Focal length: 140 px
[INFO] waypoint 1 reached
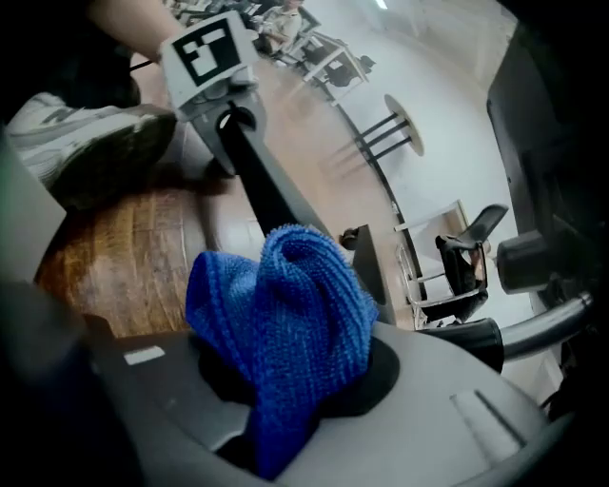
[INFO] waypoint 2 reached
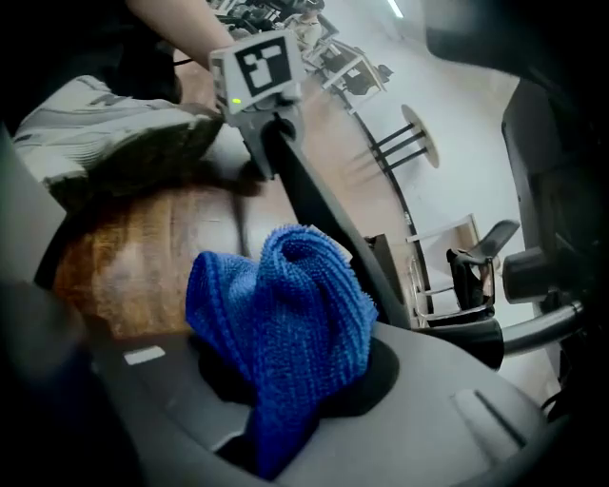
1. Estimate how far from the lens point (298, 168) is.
0.161 m
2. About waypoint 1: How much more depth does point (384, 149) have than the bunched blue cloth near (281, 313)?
1.853 m
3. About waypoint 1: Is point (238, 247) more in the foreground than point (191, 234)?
nope
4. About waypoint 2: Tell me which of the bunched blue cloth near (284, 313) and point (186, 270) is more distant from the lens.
point (186, 270)
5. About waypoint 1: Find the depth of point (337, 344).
0.044 m
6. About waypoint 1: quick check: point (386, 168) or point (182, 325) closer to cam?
point (182, 325)
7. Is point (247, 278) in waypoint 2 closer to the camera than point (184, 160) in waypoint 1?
yep
